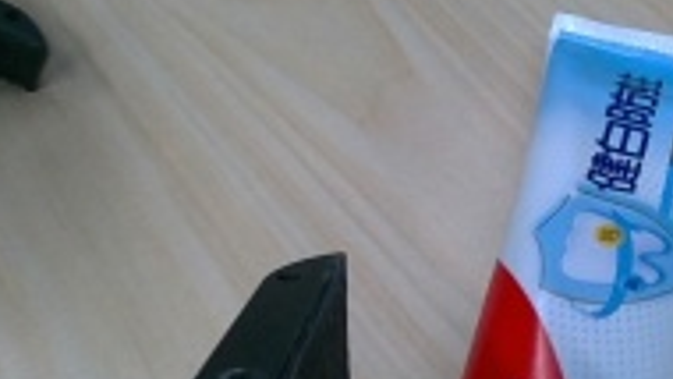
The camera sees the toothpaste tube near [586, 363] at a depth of 129 mm.
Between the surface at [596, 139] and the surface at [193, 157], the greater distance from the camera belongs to the surface at [193, 157].
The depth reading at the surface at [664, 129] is 160 mm.
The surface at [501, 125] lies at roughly 192 mm from the camera.
